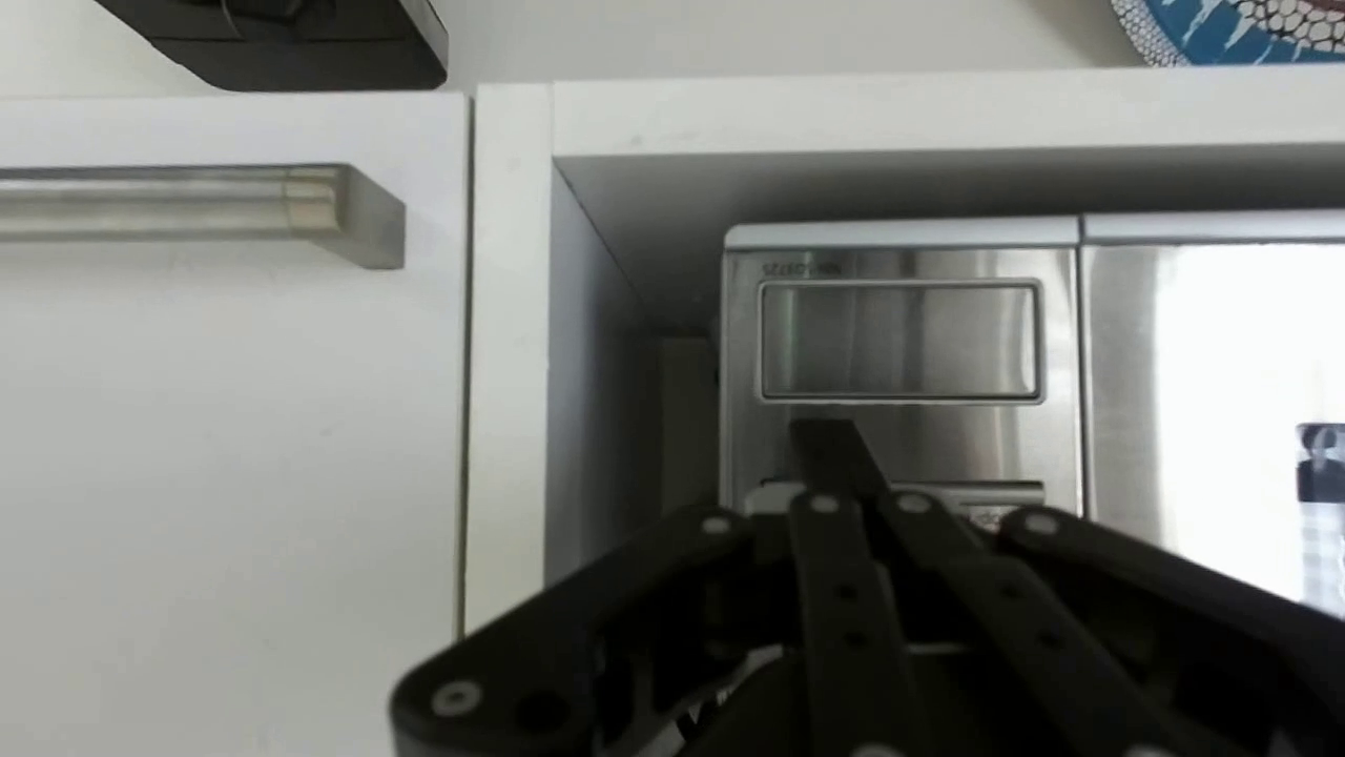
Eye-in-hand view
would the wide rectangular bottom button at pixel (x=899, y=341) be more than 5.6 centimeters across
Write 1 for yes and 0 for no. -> 0
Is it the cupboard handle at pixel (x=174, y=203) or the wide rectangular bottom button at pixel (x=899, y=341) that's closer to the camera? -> The cupboard handle.
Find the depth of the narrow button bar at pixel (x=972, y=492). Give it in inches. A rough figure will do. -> Around 7 inches.
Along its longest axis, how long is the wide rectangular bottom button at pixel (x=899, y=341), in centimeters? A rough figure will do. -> I'd put the wide rectangular bottom button at pixel (x=899, y=341) at 7 centimeters.
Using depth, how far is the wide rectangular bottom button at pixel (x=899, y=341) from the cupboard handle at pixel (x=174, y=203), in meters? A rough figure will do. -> It's about 0.16 meters.
